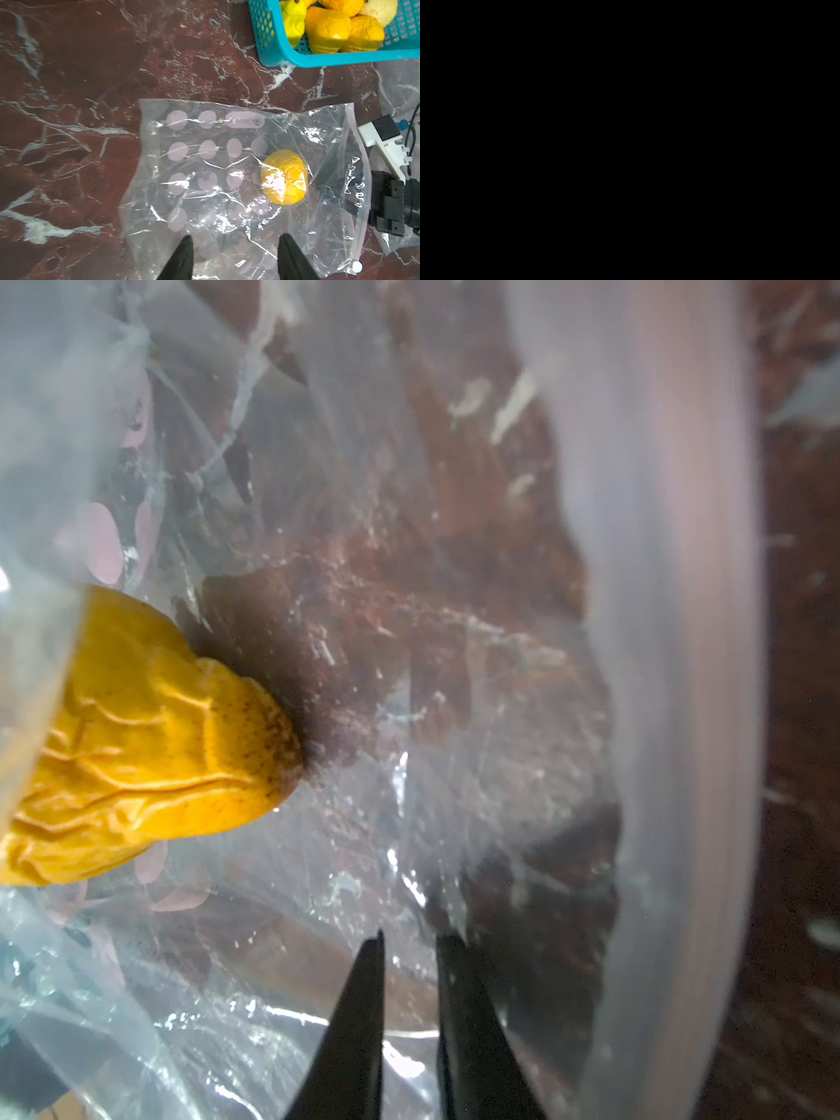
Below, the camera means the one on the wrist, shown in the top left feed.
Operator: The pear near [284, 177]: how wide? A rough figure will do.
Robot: Around 0.06 metres across.
